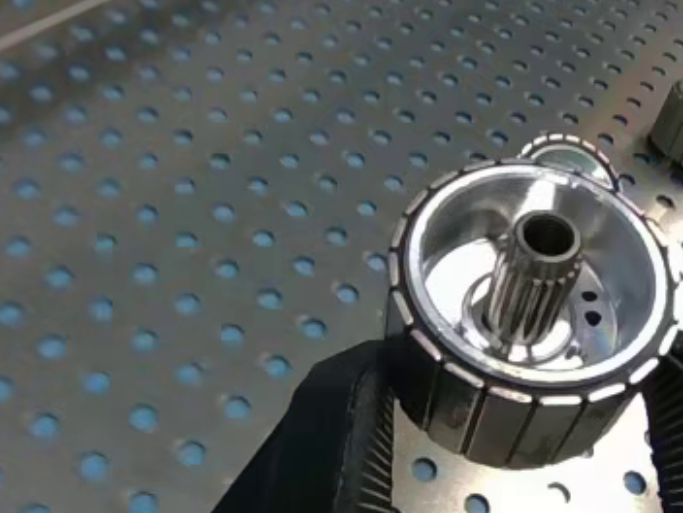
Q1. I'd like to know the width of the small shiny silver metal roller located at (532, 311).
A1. Approx. 3.8cm.

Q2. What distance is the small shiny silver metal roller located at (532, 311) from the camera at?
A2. Approx. 9.2cm.

